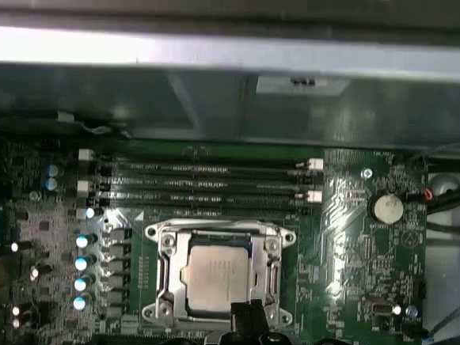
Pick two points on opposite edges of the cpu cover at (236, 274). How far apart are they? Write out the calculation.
True size ~ 8.3 cm
Endpoints: (157, 272), (280, 276)
Size in the image = sqrt((280 - 157)**2 + (276 - 272)**2) = 123 px
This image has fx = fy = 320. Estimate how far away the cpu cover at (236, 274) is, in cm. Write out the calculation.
Depth = focal length * true size / size in the image = 320 * 8.3 / 123 = 21.6 cm
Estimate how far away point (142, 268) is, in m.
0.21
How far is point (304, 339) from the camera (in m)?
0.21
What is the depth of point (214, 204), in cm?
21.4
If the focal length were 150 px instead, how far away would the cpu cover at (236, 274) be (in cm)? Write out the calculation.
Depth = focal length * true size / size in the image = 150 * 8.3 / 123 = 10.1 cm
